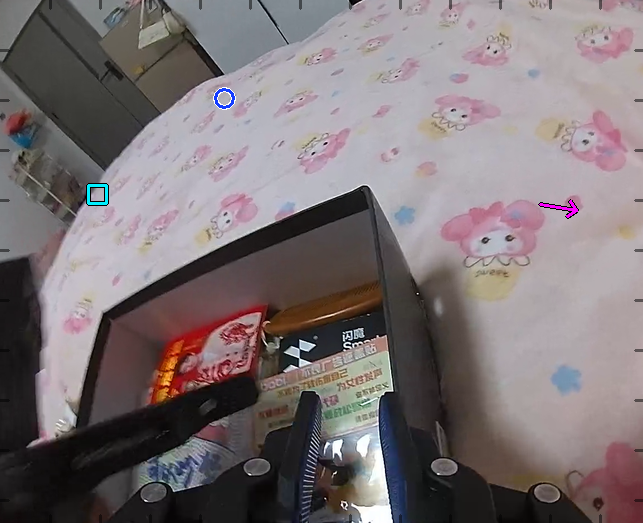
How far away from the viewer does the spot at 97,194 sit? Around 1.03 metres.
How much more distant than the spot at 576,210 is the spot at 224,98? Around 0.62 metres.
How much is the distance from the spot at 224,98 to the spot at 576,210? Around 0.87 metres.
